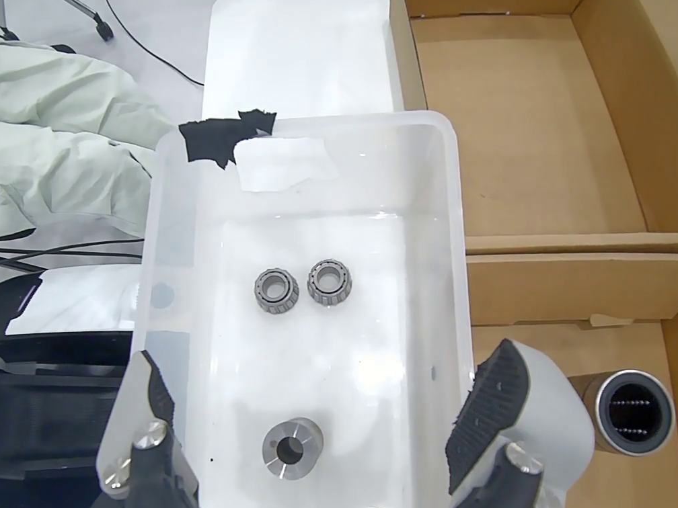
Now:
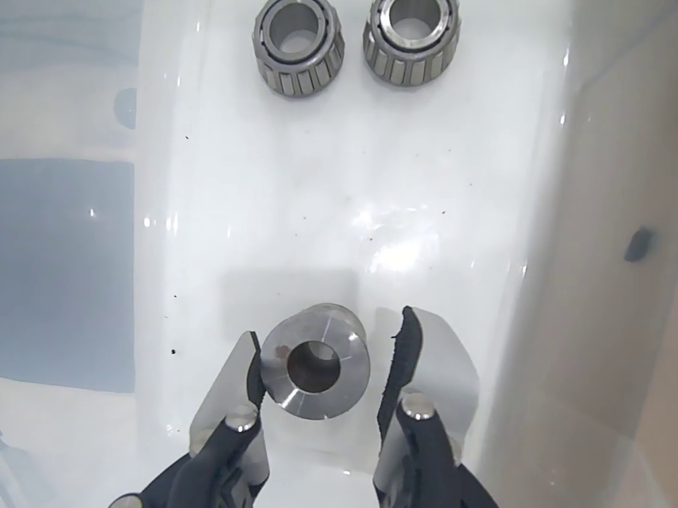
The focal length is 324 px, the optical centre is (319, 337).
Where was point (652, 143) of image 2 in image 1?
[431, 329]
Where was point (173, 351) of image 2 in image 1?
[211, 459]
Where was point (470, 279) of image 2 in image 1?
[378, 395]
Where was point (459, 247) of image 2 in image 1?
[369, 379]
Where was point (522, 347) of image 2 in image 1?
[414, 430]
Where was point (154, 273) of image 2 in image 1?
[198, 411]
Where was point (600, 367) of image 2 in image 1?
[434, 431]
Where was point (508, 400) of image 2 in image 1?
[415, 463]
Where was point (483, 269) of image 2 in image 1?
[384, 389]
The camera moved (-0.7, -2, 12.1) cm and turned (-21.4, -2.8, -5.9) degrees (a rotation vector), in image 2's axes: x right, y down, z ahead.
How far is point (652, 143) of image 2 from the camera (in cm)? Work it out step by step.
Same point in image 1: (431, 329)
Lens distortion: too large to triangulate
Depth by eye: about 8.6 cm
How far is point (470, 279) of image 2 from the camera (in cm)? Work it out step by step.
Same point in image 1: (378, 395)
Lens distortion: small
With the camera's turn undone = (378, 395) rotated by (21.4, 2.8, 5.9) degrees = (395, 279)
Shift in x = 395 - 470 = -75 px
Pixels from centre = 395 - 319 = 76 px
Depth = (focal length * move right - pixels from centre * move ahead) / shift = (324 * (-0.7) - 76 * 12.1) / (-75) = (-226.8 - 919.6) / (-75) = -1146.4 / (-75) = 15.3 cm
